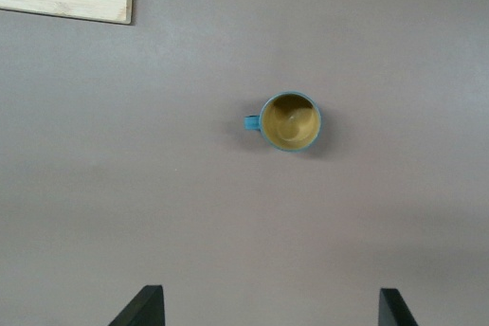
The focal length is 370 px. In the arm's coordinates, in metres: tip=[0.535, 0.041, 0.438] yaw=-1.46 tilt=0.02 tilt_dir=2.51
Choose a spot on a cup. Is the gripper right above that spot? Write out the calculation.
Cup: at (291, 121)
Where the gripper would land: (294, 163)
Gap right in the picture ≈ -0.004 m
Gap up in the picture ≈ 0.068 m
Picture right, in the arm's axes = (cos(yaw), sin(yaw)) = (cos(-1.46), sin(-1.46)) = (0.111, -0.994)
Picture up, in the arm's axes = (-sin(yaw), cos(yaw)) = (0.994, 0.111)
Move = gap right × picture right + gap up × picture up = -0.004 × (0.111, -0.994) + 0.068 × (0.994, 0.111) = (0.067, 0.012) m
Goal = tip + move = (0.535, 0.041) + (0.067, 0.012) = (0.602, 0.053) m
Distance to move = √(0.067² + 0.012²) = 0.068 m
Lined up (within 0.02 m)? 0.068 ≥ 0.02, so no
